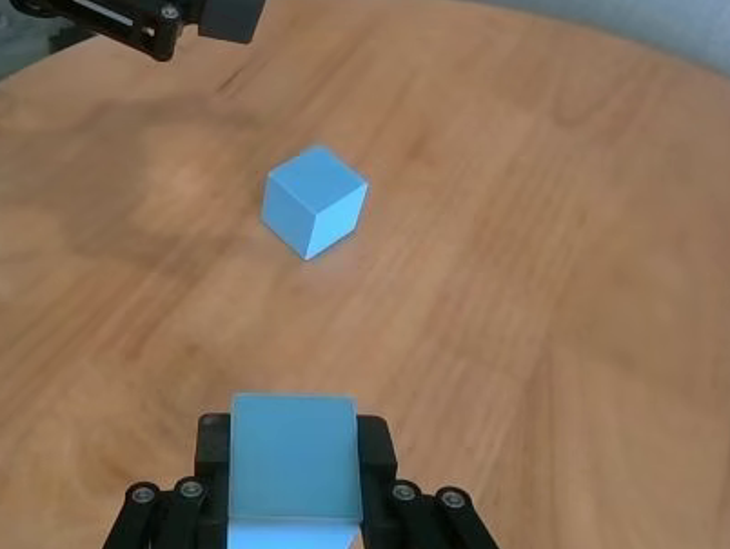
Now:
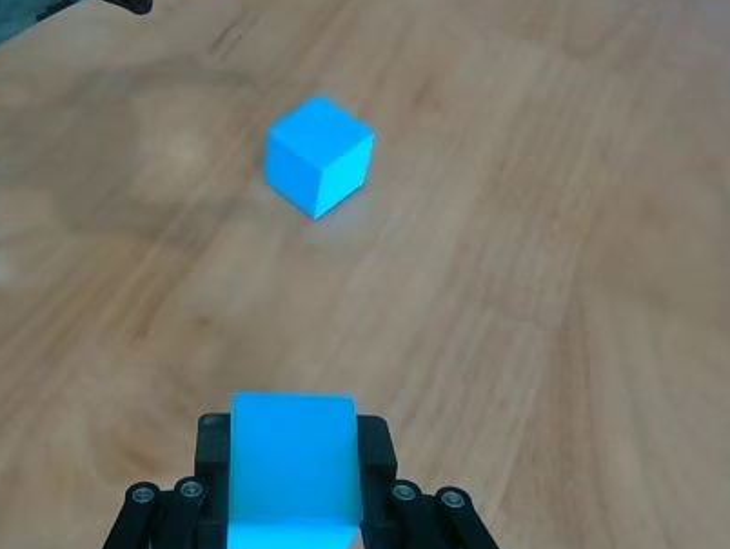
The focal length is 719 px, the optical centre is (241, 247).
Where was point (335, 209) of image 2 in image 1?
[325, 252]
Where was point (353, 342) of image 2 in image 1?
[333, 379]
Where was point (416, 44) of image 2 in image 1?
[413, 101]
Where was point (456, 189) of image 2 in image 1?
[441, 242]
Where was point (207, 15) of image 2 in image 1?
[218, 58]
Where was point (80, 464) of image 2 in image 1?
[66, 475]
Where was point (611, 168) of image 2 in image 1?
[587, 233]
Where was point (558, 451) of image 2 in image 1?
[519, 497]
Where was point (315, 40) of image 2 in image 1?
[318, 90]
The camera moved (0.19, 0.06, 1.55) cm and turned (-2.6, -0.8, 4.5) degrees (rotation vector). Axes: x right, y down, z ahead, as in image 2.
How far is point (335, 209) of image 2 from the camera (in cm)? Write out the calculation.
Same point in image 1: (325, 252)
Lens distortion: small
Corrected for the turn = (325, 252) rotated by (2.6, 0.8, -4.5) degrees = (334, 212)
Disparity in y = 212 - 209 = 3 px, too small to triangulate
Depth ≈ 29.7 cm
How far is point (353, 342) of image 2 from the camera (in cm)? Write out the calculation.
Same point in image 1: (333, 379)
Lens distortion: small
Corrected for the turn = (333, 379) rotated by (2.6, 0.8, -4.5) degrees = (351, 338)
Disparity in y = 338 - 342 = -4 px, too small to triangulate
Depth ≈ 26.0 cm
